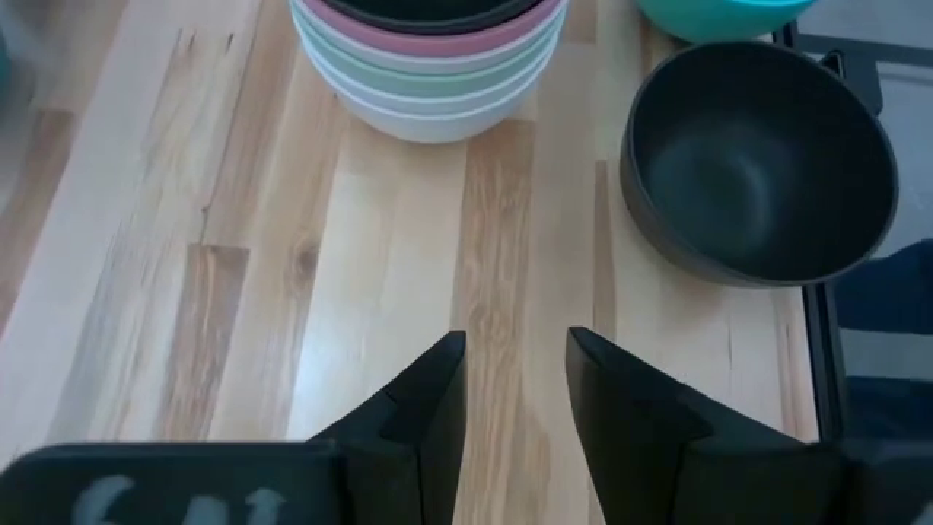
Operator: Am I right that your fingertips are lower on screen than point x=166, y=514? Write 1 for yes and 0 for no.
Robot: 0.
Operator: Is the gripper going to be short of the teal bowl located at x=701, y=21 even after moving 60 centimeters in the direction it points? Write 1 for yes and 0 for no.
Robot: 0
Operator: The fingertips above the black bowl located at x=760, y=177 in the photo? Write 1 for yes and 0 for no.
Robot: 0.
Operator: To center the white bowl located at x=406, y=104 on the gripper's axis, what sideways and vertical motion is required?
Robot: I'd say 4 centimeters left and 5 centimeters up.
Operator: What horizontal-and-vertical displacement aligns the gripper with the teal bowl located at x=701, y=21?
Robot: 14 centimeters right and 10 centimeters up, roughly.
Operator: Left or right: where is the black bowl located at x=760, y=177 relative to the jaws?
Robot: Looks like right.
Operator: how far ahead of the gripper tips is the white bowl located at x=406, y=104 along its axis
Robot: 16 centimeters or so.
